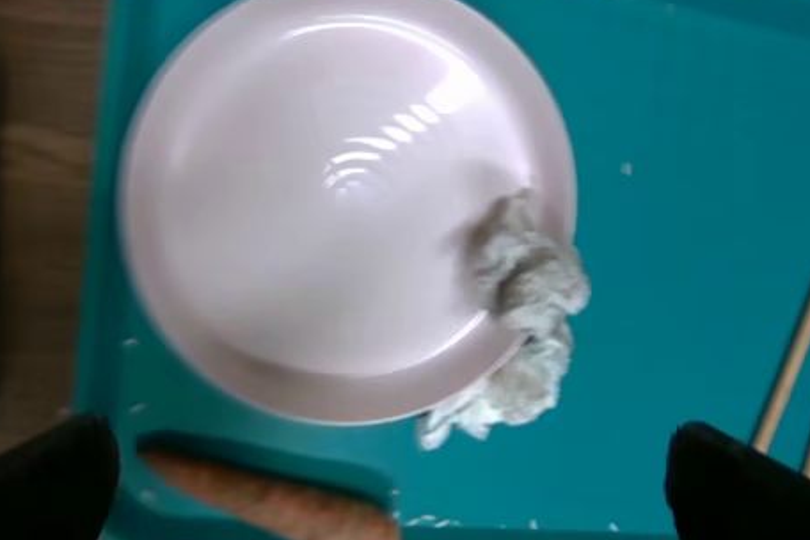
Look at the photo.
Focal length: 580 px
[request] As seen in the picture, which way should the gripper move horizontally to close the gap between itself and the white tissue at (x=532, y=283)?
[reply] Right.
[request] In this image, would the white tissue at (x=532, y=283) be right or left of the teal tray at (x=722, y=70)?
[reply] Left.
[request] As seen in the frame, should the teal tray at (x=722, y=70) be carried up or down to reach the white tissue at (x=532, y=283)?
[reply] Down.
